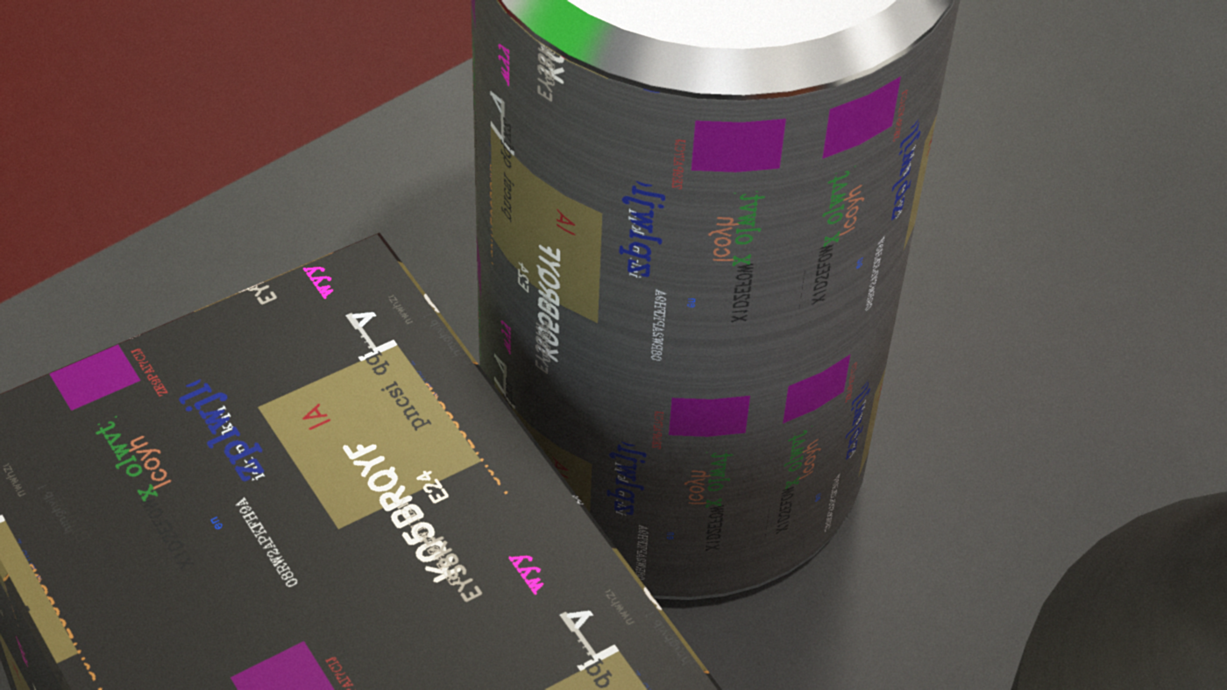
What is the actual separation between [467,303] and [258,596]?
0.453ft

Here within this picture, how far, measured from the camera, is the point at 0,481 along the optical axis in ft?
0.934

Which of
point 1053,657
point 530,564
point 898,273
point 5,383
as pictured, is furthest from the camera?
point 5,383

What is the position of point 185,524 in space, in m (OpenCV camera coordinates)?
(-0.054, 0.023, 0.281)

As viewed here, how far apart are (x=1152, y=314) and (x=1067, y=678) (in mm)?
194

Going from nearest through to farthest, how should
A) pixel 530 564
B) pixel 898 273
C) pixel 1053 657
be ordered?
pixel 1053 657, pixel 530 564, pixel 898 273

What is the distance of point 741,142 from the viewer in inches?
11.05

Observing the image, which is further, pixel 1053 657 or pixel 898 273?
pixel 898 273

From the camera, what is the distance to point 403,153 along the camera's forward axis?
1.410 feet

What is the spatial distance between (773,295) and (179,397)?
8.1 cm

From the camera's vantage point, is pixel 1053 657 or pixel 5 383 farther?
pixel 5 383

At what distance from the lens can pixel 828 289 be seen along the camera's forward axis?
0.310 meters

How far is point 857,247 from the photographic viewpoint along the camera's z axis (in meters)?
0.307

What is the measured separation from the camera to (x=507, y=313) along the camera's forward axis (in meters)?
0.330

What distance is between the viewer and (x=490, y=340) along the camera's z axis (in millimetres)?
344

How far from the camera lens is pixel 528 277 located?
31.7 centimetres

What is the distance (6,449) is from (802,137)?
0.110m

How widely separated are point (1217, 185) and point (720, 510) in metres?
0.145

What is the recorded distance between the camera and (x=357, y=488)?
286mm

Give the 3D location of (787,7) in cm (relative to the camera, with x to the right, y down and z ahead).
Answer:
(2.2, -4.2, 27.9)

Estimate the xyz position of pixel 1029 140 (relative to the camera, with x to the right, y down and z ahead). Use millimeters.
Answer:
(82, -40, 437)

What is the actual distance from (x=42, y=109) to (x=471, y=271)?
3.186 feet
